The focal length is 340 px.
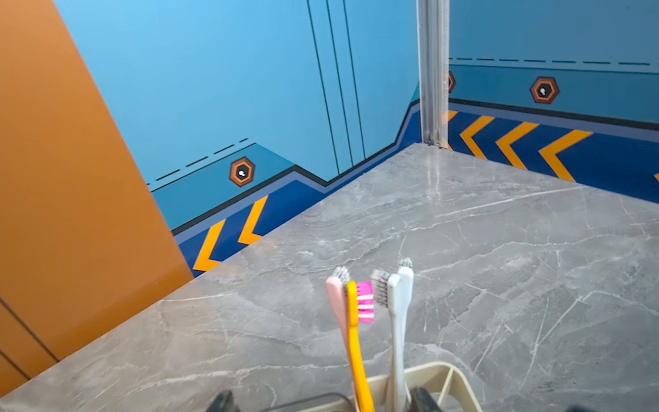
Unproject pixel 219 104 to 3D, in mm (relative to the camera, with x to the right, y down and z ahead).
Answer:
(-162, -138, 499)

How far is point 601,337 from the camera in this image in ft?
1.113

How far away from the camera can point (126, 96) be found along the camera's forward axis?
0.424 meters

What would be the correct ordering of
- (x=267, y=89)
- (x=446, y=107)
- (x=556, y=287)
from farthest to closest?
(x=446, y=107) > (x=267, y=89) > (x=556, y=287)

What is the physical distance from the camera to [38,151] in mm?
384

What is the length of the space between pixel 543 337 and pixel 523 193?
26.7 cm

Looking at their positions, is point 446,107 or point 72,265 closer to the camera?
point 72,265

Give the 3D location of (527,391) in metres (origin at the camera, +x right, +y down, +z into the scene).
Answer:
(0.181, 0.160, 0.311)

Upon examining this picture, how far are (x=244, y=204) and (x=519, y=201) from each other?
1.452 feet

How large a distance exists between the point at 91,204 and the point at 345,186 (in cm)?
43.5

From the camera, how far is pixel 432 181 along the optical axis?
0.631m

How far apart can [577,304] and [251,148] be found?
0.474 metres

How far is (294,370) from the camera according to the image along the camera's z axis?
1.218ft

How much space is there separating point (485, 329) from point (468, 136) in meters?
0.493

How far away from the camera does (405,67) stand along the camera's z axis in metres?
0.712

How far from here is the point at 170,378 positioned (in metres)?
0.391

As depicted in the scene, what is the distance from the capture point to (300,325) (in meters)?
0.419

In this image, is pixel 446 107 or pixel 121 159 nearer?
pixel 121 159

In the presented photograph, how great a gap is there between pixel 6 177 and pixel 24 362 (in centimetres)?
23.4

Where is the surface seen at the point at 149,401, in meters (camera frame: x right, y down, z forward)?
(-0.201, 0.204, 0.372)

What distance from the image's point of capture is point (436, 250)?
481mm

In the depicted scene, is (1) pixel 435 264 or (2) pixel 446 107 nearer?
(1) pixel 435 264

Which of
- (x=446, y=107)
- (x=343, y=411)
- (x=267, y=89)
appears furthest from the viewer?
(x=446, y=107)
